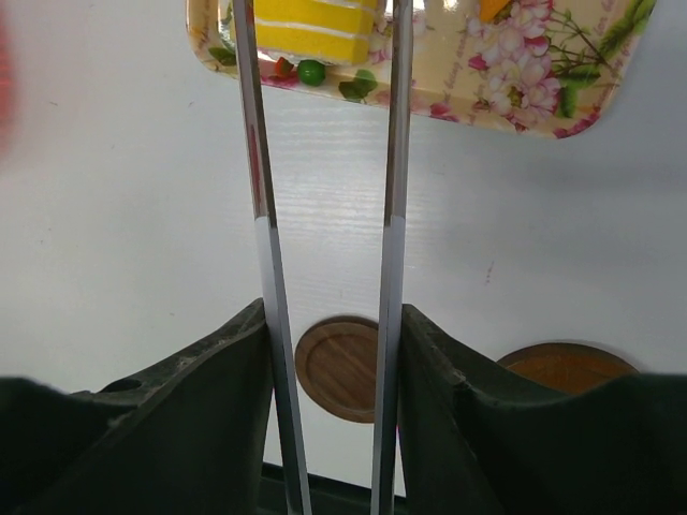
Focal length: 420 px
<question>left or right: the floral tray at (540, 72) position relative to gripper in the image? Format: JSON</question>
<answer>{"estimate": "right"}</answer>
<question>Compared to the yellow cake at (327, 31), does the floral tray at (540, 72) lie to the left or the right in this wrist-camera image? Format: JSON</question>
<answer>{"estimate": "right"}</answer>
